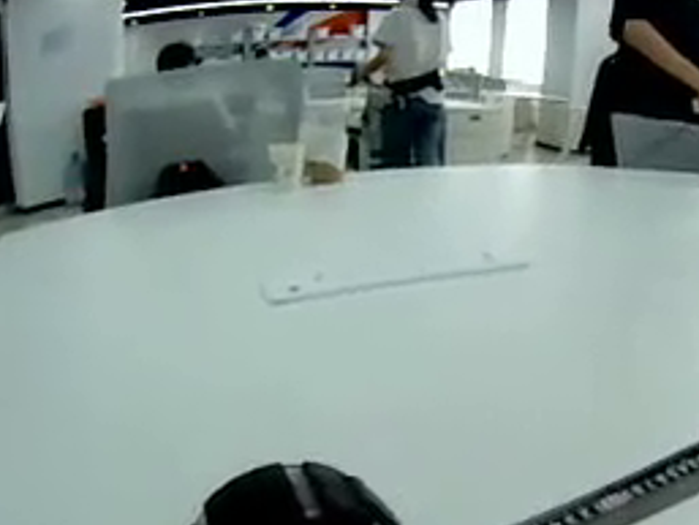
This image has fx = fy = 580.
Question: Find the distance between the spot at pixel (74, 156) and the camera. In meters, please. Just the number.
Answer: 4.43

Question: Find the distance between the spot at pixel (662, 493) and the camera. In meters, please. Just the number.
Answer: 0.27

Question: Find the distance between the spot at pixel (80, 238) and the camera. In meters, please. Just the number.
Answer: 0.88

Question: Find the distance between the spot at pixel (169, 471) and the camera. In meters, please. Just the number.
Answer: 0.33

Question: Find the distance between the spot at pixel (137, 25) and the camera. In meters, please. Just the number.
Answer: 5.86

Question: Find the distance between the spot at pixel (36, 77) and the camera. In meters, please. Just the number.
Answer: 4.08

